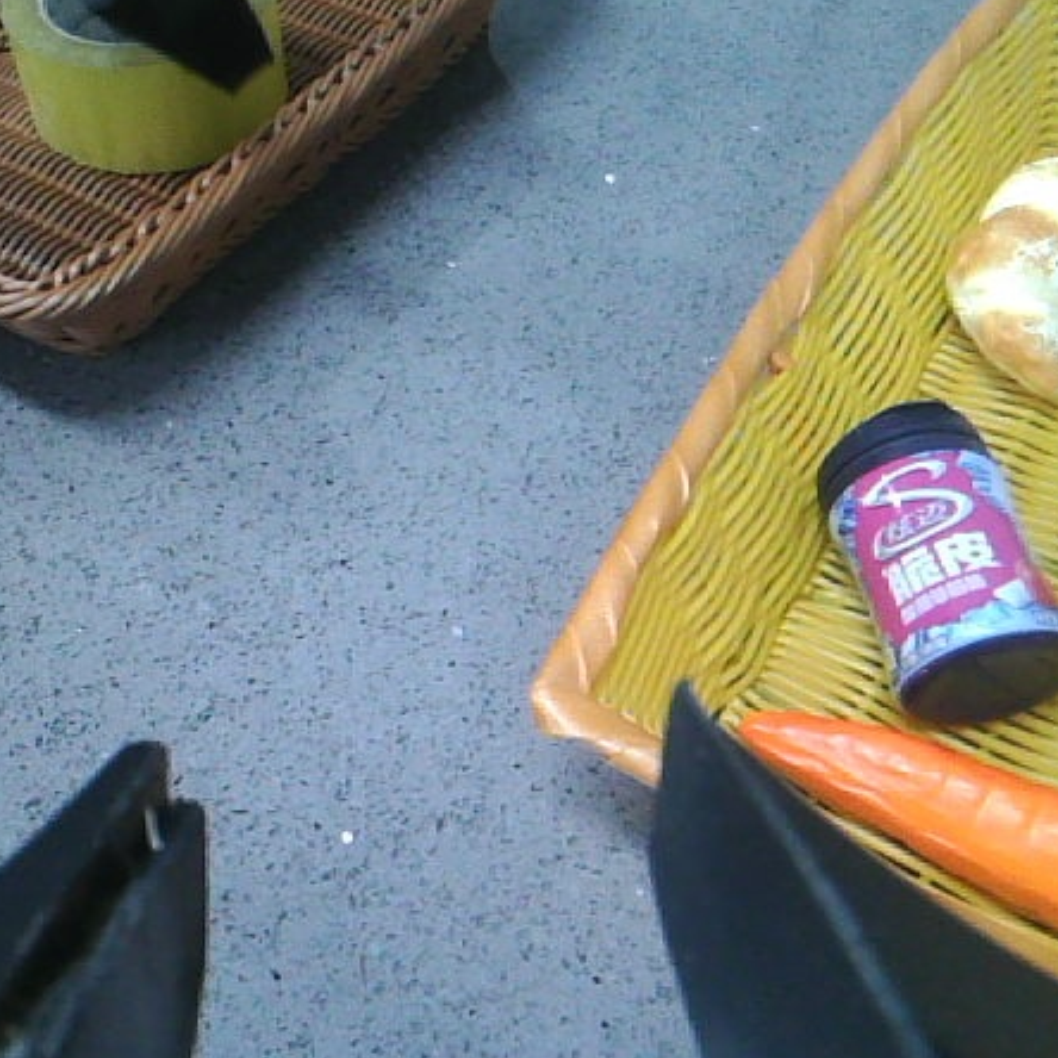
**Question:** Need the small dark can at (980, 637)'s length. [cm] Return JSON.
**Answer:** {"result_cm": 8.7}

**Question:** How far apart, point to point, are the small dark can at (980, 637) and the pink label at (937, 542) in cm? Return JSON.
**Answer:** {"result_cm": 3.0}

